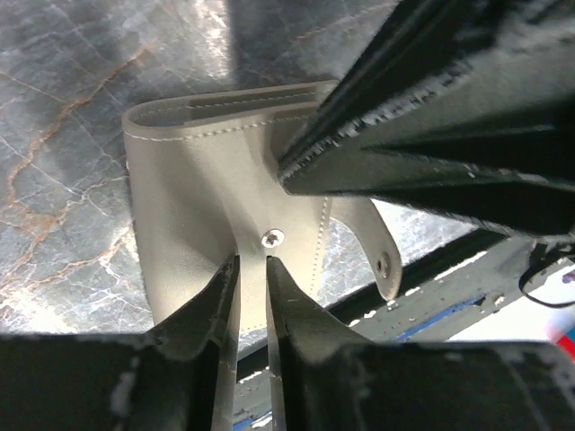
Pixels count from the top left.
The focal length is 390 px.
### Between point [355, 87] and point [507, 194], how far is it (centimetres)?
Around 4.9 cm.

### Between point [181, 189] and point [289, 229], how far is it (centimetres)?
Around 4.9 cm.

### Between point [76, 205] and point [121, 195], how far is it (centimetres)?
Around 1.5 cm.

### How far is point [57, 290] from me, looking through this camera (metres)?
Roughly 0.142 m from the viewpoint.

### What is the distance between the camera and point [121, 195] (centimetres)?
13.0 cm or so.

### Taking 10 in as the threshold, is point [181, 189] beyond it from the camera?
no

